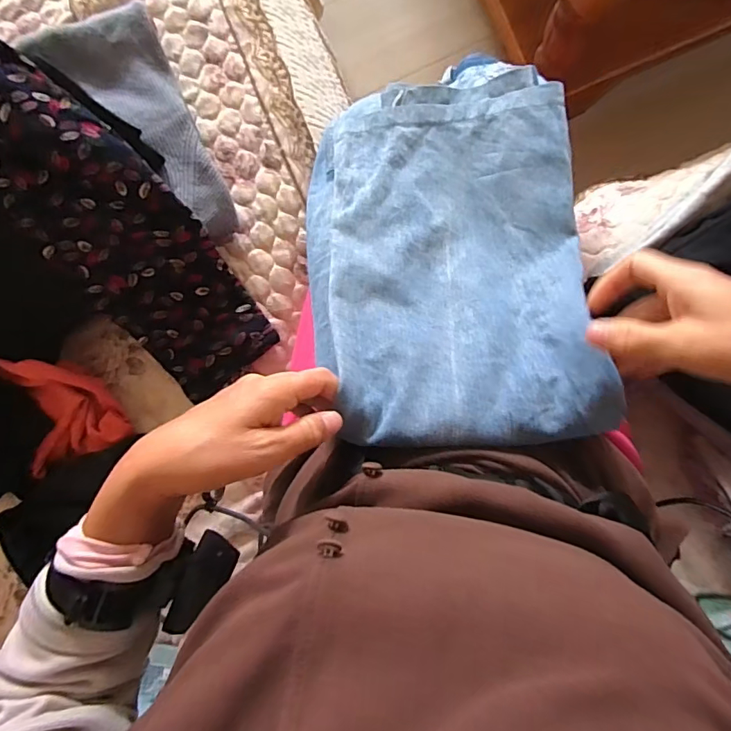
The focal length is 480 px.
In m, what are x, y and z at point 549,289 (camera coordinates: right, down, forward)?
(0.148, -0.062, 0.382)

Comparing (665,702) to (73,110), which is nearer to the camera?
(665,702)

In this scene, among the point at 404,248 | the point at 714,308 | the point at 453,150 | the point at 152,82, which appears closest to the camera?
the point at 714,308

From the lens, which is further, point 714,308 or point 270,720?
point 714,308

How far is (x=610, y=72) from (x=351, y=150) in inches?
22.58

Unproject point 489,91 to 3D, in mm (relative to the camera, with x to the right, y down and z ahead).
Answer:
(119, -264, 455)

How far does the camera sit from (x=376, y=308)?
1.256 ft

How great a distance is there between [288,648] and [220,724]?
0.035m

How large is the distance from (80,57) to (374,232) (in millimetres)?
361

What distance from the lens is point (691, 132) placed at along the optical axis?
40.60 inches

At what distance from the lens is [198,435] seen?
0.276 m

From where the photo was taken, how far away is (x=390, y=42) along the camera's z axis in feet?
3.006

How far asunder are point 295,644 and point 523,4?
908 mm

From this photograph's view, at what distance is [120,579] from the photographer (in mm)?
282

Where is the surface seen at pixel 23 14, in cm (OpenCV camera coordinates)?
(-40.8, -41.9, 57.1)

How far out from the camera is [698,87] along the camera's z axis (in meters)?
0.991

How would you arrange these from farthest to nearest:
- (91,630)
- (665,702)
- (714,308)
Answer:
(91,630)
(714,308)
(665,702)

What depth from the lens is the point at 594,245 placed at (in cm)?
51.6

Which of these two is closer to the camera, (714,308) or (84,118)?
(714,308)

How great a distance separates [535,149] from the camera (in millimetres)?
425

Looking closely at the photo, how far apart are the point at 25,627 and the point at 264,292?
0.359 meters

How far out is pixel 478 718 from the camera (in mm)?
178

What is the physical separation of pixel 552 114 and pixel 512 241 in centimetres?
11.9
